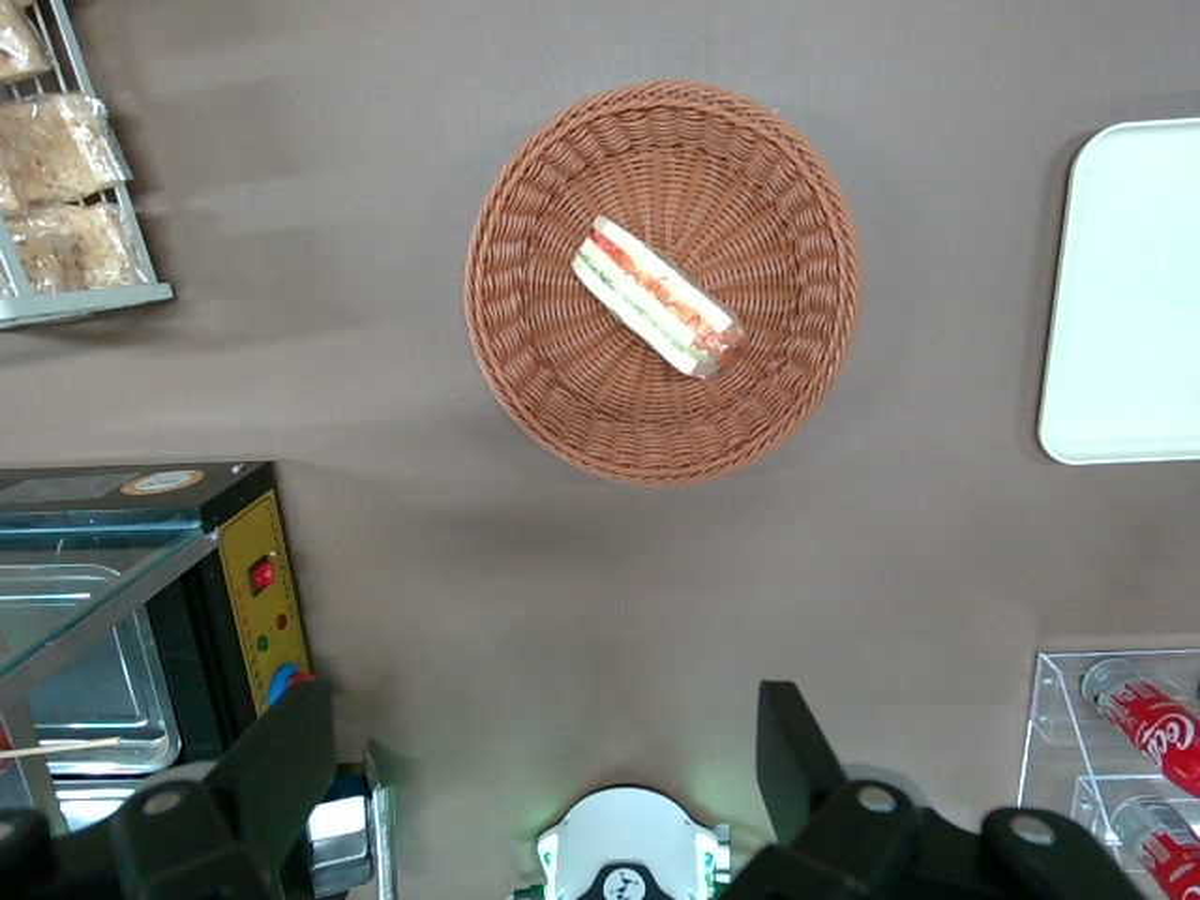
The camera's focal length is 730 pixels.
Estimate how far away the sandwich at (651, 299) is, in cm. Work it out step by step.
Actual size: about 5.1 cm
Edge pixels: (628, 328), (676, 270)
Size in the image = sqrt((676 - 628)^2 + (328 - 270)^2) = 75 px
Distance from the camera = focal length * actual size / size in the image = 730 * 5.1 / 75 = 49.6 cm
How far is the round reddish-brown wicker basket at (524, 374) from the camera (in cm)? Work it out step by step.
Actual size: about 29.3 cm
Edge pixels: (519, 426), (804, 141)
Size in the image = sqrt((804 - 519)^2 + (426 - 141)^2) = 403 px
Distance from the camera = focal length * actual size / size in the image = 730 * 29.3 / 403 = 53.1 cm
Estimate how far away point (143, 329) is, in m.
0.615
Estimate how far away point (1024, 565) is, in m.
0.648
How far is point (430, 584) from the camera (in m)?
0.676
